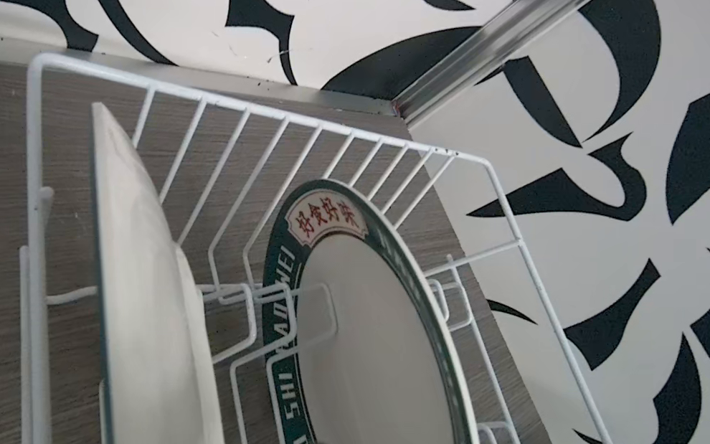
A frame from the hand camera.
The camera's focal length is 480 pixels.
I want to know how far pixel [314, 3] is from the camera. Tell me briefly.
About 41.3 cm.
what is distance of pixel [642, 95] to the camera
Tell me briefly.
It's roughly 53.2 cm from the lens.
Which has the larger depth value, pixel [685, 100] or pixel [280, 286]? Tell me briefly.
The farther one is pixel [685, 100].
distance from camera to pixel [419, 85]? Tell me briefly.
Roughly 63.4 cm from the viewpoint.
I need to know: is pixel [49, 19] nearer the camera than pixel [329, 193] is?
No.
